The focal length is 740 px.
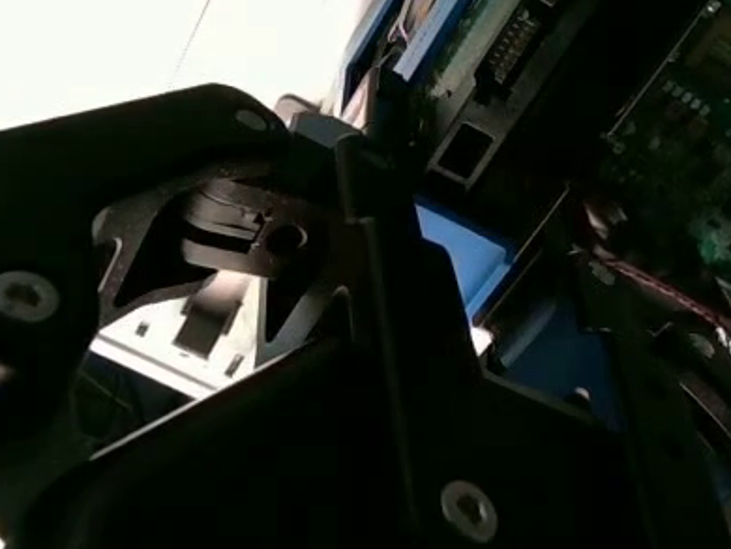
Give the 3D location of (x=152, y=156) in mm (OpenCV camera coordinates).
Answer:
(-27, -15, 93)

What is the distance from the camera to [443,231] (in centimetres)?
12.8

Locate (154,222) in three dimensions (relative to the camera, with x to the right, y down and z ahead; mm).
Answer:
(-29, -7, 105)

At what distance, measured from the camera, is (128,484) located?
6.4 centimetres

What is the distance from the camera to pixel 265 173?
10.8cm

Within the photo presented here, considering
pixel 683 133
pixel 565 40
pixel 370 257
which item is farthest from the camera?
pixel 683 133

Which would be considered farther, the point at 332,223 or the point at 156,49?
the point at 156,49

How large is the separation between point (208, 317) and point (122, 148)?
0.501 m

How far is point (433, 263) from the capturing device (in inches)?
3.84

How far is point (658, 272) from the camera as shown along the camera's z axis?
365 mm

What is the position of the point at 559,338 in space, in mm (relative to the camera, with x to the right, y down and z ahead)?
(31, 10, 117)

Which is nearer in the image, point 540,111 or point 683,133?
point 540,111

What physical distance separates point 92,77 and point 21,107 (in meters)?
0.059

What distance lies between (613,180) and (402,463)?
445 millimetres

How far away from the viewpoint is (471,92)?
0.122 meters

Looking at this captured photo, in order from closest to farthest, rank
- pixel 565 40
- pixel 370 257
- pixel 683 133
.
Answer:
pixel 370 257
pixel 565 40
pixel 683 133

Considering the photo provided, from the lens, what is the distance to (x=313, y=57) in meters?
0.467

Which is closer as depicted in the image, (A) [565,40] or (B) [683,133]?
(A) [565,40]

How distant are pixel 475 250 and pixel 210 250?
4.6 centimetres

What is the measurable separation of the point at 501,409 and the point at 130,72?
18.09 inches

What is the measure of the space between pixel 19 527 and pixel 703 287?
38.1 centimetres

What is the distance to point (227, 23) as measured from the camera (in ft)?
1.507

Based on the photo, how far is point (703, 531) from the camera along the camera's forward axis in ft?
0.263
